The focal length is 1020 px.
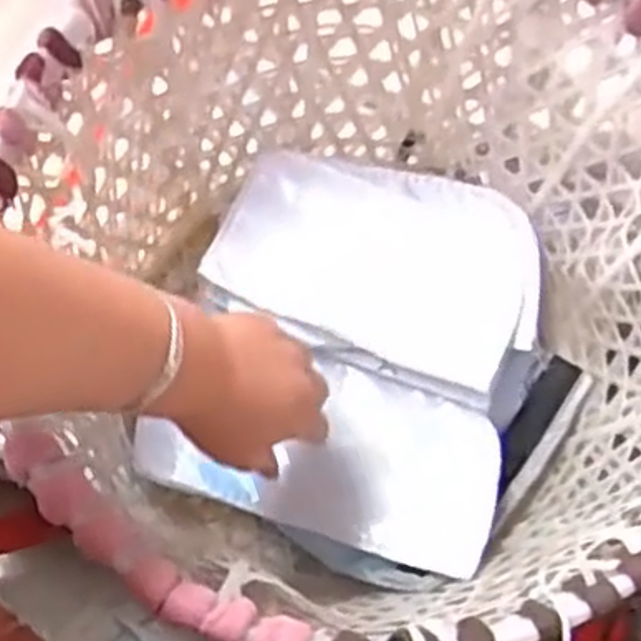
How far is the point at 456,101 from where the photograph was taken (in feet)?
2.35

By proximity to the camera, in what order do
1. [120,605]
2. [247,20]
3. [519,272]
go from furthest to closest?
[120,605] > [519,272] > [247,20]

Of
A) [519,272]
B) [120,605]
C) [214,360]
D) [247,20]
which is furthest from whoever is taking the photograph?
[120,605]

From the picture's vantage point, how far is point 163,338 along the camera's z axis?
1.479ft

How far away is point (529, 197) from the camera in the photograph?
0.74 m

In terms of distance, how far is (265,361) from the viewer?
1.723 feet

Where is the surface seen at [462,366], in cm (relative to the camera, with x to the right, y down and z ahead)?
(9.0, 3.1, 66.9)

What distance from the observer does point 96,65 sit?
0.59 meters

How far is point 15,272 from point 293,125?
1.342ft

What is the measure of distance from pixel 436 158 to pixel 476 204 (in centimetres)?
4.7

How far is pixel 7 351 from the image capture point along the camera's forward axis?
37.9 cm

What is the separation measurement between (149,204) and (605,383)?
333mm

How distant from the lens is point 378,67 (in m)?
0.71

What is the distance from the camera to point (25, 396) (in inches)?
15.83

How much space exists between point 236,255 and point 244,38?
0.14 m

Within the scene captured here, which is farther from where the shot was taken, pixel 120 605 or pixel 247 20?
pixel 120 605

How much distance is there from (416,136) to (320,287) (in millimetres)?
144

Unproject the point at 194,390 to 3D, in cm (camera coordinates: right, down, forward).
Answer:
(-6.0, 3.3, 48.1)

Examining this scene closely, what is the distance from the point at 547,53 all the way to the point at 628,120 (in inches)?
2.56

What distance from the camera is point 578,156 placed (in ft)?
2.26

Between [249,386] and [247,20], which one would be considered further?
[247,20]

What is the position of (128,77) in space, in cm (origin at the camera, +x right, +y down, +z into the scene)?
(-11.6, -14.6, 62.4)

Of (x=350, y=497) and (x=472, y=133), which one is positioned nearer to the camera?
(x=350, y=497)
